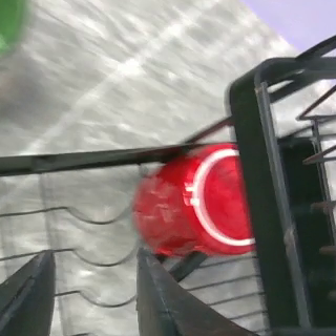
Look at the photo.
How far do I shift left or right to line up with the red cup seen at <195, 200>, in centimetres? right by 6.4 centimetres
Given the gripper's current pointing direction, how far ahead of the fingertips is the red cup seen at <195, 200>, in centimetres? 10.6 centimetres
